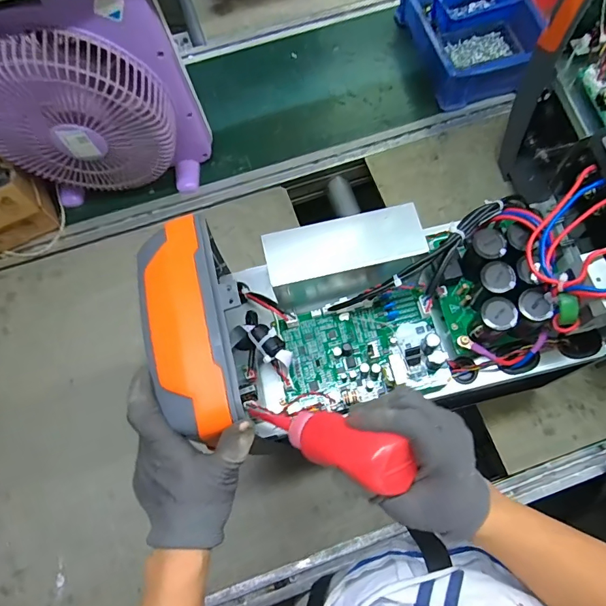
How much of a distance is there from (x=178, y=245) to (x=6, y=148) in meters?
0.455

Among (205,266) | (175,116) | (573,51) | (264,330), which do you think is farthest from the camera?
(175,116)

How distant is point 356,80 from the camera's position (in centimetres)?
86.0

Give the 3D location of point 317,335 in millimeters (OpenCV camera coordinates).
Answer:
(17, 37, 446)

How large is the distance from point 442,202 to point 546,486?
0.496 metres

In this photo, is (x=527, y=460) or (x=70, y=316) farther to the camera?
(x=70, y=316)

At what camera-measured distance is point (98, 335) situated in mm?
735

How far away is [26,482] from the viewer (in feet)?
2.082

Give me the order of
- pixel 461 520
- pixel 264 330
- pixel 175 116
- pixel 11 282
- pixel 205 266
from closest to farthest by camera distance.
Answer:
pixel 461 520 < pixel 205 266 < pixel 264 330 < pixel 175 116 < pixel 11 282

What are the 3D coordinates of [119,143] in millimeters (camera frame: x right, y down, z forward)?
(-266, -229, 676)

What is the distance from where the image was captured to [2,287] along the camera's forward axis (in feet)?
2.543

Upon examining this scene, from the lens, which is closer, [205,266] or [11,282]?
[205,266]

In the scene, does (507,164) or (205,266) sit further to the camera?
(507,164)

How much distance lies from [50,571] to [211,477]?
0.440 metres

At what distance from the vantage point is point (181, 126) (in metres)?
0.727

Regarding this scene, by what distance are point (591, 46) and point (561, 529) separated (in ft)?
1.910

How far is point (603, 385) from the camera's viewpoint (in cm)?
60.8

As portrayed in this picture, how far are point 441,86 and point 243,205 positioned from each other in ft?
1.409

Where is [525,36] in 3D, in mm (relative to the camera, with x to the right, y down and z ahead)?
(409, -478, 787)

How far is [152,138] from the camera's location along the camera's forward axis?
66.8 cm

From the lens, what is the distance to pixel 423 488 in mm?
274

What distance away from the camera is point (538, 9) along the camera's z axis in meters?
0.794

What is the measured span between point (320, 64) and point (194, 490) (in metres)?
0.860
